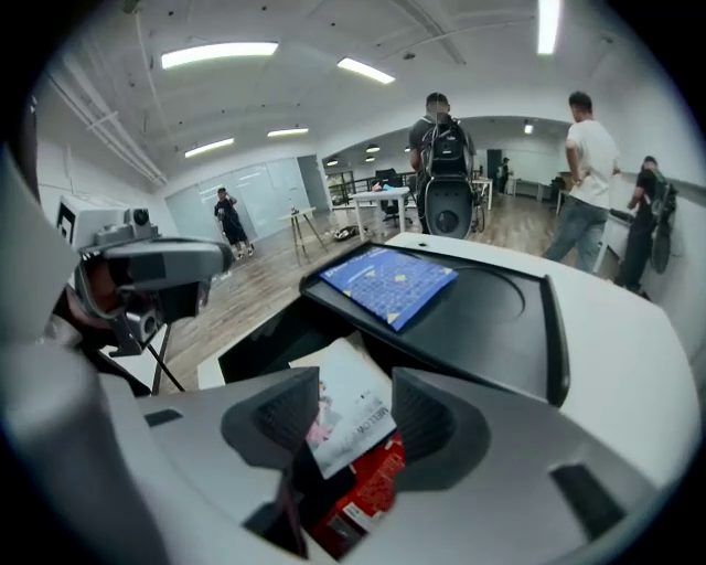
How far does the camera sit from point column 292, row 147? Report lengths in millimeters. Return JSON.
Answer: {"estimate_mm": 4226}
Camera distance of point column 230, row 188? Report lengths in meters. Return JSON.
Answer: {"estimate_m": 3.516}
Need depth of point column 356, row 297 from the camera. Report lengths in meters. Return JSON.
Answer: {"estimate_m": 0.153}
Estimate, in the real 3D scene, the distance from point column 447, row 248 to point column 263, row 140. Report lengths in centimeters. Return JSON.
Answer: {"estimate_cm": 608.3}
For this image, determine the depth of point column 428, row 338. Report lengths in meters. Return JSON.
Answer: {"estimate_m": 0.109}
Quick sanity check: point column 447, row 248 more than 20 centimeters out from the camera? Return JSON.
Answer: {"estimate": true}
